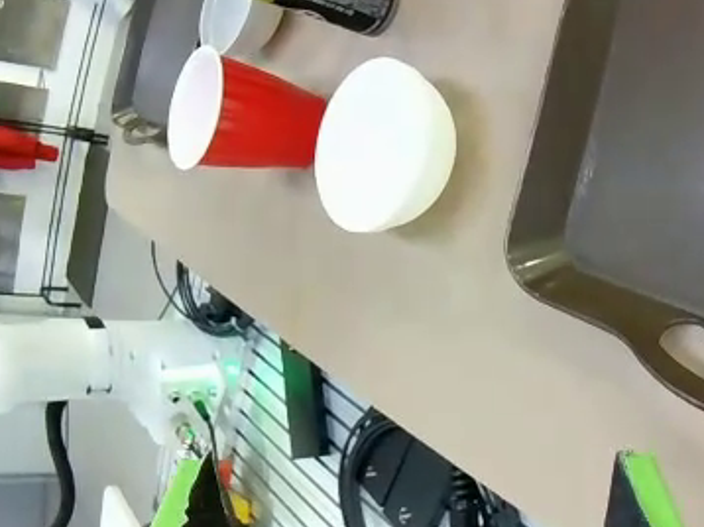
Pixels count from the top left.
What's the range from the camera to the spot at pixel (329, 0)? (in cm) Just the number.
48.5
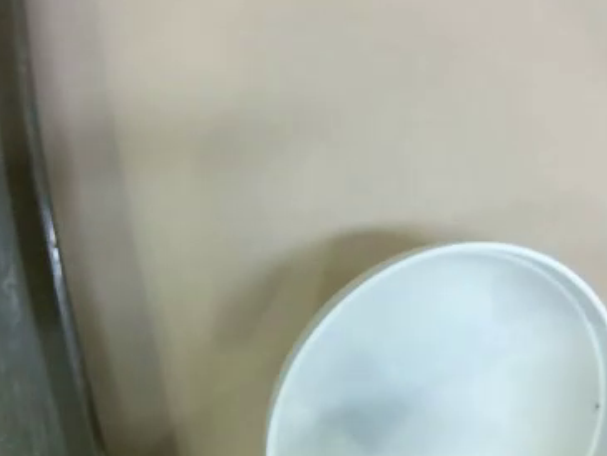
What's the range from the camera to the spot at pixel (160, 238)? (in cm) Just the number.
17.5
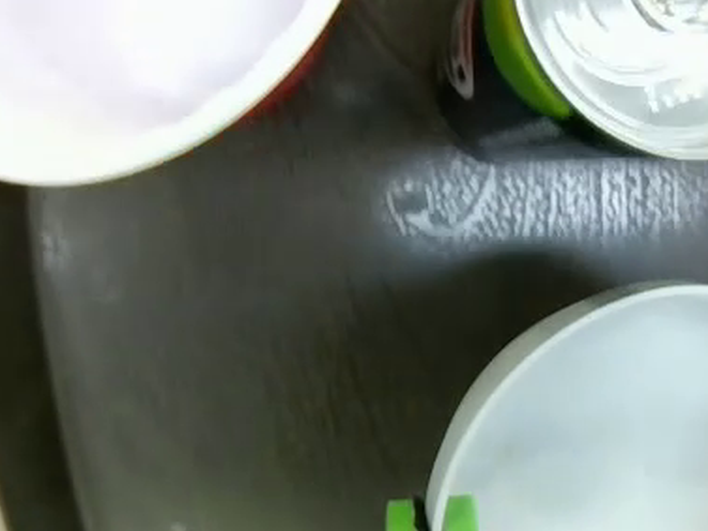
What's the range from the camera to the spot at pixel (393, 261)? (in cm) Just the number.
20.9
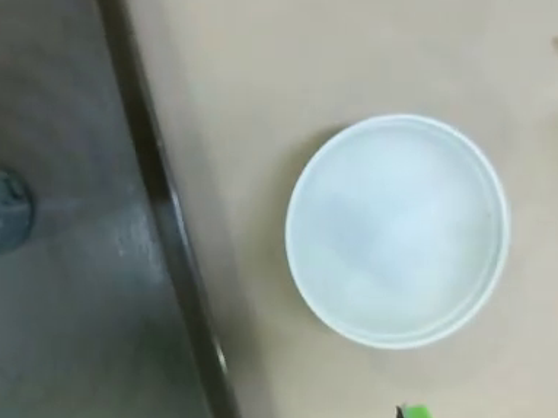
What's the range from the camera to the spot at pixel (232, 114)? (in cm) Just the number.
28.0
